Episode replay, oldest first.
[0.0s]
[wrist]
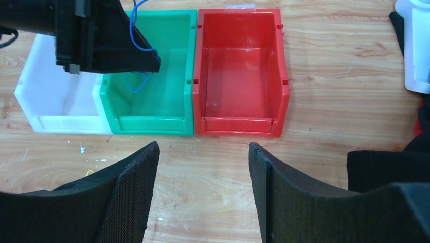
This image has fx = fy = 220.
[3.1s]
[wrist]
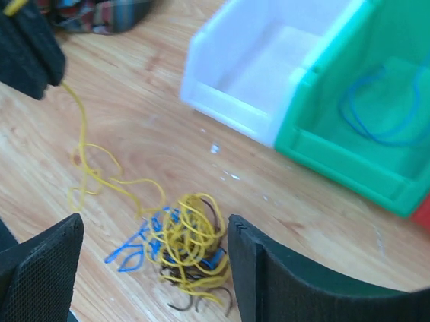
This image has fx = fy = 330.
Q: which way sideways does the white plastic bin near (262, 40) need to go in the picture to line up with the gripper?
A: left
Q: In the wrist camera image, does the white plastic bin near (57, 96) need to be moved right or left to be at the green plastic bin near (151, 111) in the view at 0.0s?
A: right
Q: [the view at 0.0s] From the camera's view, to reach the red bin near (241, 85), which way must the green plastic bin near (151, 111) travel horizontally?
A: right
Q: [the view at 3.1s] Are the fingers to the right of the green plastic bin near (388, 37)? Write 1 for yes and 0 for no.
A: 0
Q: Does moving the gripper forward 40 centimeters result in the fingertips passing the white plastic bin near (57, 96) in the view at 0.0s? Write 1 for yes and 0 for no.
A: 1
